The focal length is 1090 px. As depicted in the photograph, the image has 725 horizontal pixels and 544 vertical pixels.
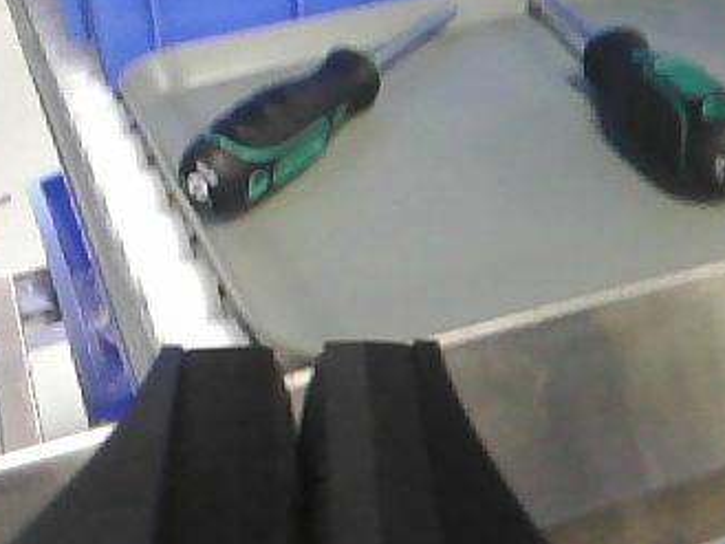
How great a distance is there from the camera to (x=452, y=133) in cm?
40.0

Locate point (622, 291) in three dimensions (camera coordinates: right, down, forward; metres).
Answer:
(0.064, 0.004, 0.277)

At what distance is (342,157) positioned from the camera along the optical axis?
38.5 centimetres

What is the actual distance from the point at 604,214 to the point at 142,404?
25.6 centimetres

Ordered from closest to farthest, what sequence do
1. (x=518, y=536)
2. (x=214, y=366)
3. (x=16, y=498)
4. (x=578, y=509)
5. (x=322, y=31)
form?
(x=518, y=536)
(x=214, y=366)
(x=16, y=498)
(x=578, y=509)
(x=322, y=31)

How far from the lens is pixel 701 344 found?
0.956ft

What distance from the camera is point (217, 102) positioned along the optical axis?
0.442 meters

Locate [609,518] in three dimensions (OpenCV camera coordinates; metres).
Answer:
(0.067, 0.066, 0.313)

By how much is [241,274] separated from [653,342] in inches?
4.61

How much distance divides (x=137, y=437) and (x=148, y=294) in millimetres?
233

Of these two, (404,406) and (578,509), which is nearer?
(404,406)

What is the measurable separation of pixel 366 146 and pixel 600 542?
15.6 centimetres

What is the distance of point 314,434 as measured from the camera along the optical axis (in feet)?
0.337

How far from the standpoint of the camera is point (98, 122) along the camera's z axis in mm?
443

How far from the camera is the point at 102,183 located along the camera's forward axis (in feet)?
1.293

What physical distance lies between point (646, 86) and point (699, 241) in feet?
0.222

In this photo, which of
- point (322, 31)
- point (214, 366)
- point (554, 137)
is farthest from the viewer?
point (322, 31)

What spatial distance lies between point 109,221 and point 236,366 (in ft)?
0.919

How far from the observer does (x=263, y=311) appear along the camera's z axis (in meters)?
0.308

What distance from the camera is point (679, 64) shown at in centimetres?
36.4

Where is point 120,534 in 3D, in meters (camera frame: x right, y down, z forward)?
(-0.018, 0.020, 0.084)

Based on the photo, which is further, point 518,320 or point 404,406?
point 518,320

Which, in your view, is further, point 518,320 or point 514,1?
point 514,1
